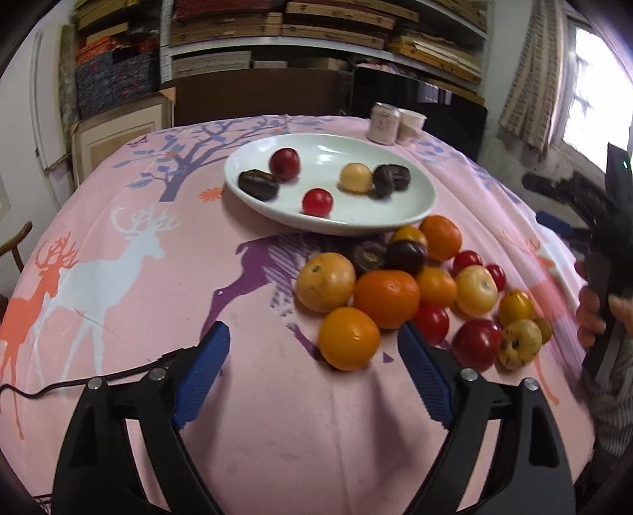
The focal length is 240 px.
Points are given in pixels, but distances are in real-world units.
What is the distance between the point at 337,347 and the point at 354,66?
1465 mm

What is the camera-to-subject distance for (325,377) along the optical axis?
5.38 inches

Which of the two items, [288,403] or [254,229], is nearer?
[288,403]

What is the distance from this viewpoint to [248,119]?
20.71 inches

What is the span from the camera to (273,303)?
17.3 cm

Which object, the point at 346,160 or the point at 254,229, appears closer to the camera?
the point at 254,229

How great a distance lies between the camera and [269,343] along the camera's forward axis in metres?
0.150

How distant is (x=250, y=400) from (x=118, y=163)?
1.625ft

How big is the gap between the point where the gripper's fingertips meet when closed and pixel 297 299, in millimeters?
48

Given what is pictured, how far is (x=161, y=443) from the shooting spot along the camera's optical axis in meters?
0.040

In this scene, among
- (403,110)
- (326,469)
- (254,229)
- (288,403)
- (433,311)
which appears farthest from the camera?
(403,110)

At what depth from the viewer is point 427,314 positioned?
0.474 ft

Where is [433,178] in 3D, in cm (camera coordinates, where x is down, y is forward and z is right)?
(-14.6, 37.7, 21.5)

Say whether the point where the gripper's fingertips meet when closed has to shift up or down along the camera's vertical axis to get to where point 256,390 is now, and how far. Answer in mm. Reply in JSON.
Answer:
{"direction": "down", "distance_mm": 41}

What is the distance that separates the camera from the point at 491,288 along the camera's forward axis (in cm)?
16.1

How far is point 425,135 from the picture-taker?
572mm

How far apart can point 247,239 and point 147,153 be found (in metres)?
0.373

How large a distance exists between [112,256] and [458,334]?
0.994ft

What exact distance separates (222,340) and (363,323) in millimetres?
76

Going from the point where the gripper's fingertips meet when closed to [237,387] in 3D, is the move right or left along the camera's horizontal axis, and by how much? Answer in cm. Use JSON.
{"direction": "left", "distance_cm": 4.5}

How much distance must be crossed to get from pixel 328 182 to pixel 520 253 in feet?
0.927

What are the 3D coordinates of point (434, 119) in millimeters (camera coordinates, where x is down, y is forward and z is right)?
(-802, 1082, 686)

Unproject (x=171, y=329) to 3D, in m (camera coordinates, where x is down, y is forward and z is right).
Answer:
(0.048, 0.145, -0.099)

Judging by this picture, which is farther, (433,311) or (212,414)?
(433,311)

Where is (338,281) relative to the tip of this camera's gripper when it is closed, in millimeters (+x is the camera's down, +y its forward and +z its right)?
(-22, 23, 17)

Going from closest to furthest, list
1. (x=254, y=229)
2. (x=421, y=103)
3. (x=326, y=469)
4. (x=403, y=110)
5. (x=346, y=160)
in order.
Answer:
(x=326, y=469) < (x=254, y=229) < (x=346, y=160) < (x=403, y=110) < (x=421, y=103)

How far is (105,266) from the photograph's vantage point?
0.169m
